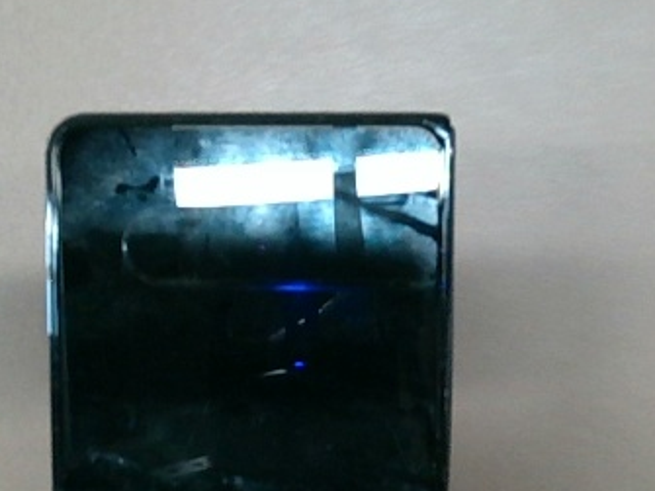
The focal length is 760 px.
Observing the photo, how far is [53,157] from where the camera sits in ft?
0.419

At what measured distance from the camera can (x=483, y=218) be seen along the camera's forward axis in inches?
6.83

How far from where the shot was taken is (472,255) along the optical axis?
0.571 ft

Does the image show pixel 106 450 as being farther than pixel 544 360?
No

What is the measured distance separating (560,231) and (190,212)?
0.089 m

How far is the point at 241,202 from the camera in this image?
128 mm

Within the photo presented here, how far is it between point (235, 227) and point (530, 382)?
8.6 cm

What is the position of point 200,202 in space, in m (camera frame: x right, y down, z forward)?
(-0.021, -0.007, 0.128)

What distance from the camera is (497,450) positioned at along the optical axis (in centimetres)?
17.6

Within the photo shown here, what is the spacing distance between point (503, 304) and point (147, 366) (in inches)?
3.35

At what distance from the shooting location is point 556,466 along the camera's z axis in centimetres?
17.7

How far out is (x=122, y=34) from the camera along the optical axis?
0.556 feet

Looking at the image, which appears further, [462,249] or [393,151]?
[462,249]

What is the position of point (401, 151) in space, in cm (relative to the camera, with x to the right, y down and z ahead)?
(1.2, -1.6, 12.9)

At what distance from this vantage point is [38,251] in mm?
172

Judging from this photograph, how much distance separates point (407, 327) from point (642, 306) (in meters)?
0.074

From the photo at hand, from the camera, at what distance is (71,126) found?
128 mm

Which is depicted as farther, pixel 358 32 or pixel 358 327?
pixel 358 32

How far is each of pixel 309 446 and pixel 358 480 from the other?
0.010 meters

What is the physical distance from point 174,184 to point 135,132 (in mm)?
11

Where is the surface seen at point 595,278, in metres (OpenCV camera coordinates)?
(0.061, 0.008, 0.175)
